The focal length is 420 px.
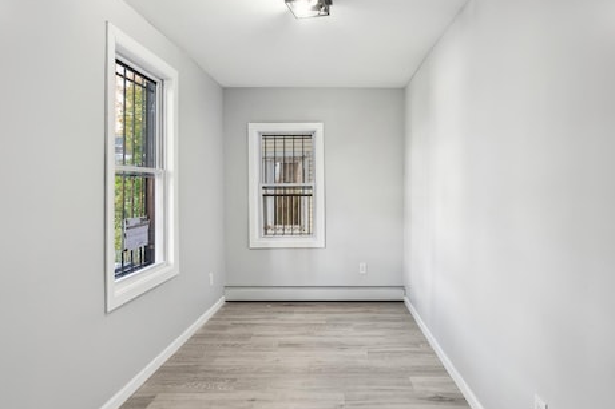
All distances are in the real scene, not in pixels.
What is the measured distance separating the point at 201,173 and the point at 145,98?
1035mm

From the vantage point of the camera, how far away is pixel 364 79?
176 inches

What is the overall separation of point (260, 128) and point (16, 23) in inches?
124

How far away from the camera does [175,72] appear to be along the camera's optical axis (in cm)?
350

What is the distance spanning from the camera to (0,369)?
5.64 feet

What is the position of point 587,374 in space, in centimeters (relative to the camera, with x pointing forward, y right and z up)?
(129, 91, -55)

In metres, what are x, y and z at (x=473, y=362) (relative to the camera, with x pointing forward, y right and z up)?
(2.39, 0.98, -0.93)

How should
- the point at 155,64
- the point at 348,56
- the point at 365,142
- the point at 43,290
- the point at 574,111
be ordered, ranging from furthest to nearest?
the point at 365,142 → the point at 348,56 → the point at 155,64 → the point at 43,290 → the point at 574,111

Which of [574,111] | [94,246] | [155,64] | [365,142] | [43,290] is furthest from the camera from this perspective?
[365,142]

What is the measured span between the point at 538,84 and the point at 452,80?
4.12ft

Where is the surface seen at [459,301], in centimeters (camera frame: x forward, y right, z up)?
(270, 101, -64)

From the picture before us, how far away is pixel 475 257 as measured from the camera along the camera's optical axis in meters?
2.39

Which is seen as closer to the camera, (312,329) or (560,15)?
(560,15)

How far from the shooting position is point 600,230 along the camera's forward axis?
1.24 m

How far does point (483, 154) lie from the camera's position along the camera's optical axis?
226cm

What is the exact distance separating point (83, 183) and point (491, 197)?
213 centimetres

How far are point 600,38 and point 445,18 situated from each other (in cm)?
175

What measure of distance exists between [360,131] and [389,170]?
0.57 metres

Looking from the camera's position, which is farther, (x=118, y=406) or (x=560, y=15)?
(x=118, y=406)

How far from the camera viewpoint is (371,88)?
15.9 ft

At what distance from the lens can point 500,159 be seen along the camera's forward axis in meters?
2.03

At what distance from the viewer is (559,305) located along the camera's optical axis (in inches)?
58.0
